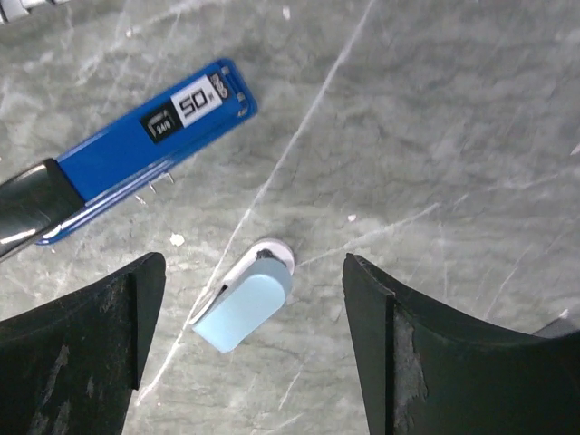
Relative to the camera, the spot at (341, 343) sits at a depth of 237 mm.
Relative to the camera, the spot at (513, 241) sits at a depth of 219 mm.
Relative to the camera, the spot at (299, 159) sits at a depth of 208 mm.
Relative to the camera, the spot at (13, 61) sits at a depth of 195 mm.
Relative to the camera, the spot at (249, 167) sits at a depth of 209 mm.
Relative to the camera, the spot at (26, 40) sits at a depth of 193 mm.
